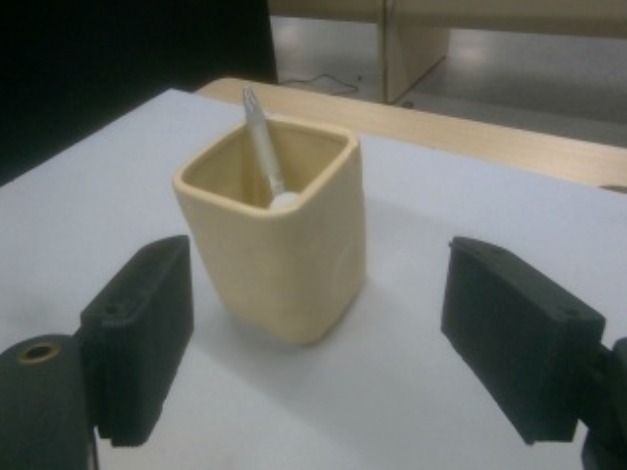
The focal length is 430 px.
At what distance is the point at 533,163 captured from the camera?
0.411 metres

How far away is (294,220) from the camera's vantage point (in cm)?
19.4

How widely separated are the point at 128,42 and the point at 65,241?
0.624 meters

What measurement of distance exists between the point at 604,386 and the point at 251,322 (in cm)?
22.4

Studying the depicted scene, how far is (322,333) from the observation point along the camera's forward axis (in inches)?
10.31

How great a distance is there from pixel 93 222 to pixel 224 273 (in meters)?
0.214

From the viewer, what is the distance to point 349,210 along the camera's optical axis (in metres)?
0.231

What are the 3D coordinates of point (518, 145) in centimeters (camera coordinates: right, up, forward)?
(20.0, 8.8, 43.4)

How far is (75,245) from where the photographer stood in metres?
0.363

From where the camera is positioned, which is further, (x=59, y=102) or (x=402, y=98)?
(x=402, y=98)

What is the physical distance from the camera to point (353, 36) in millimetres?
2457

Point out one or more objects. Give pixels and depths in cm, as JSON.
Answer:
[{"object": "cup", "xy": [277, 235], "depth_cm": 19.7}]

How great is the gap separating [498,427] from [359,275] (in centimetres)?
11.0

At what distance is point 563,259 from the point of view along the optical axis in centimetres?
29.6

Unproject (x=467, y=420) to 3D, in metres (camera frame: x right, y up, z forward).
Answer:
(0.079, -0.096, 0.225)

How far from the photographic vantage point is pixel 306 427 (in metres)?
0.229

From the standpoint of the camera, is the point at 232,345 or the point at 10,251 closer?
the point at 232,345

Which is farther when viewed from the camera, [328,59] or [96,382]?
[328,59]
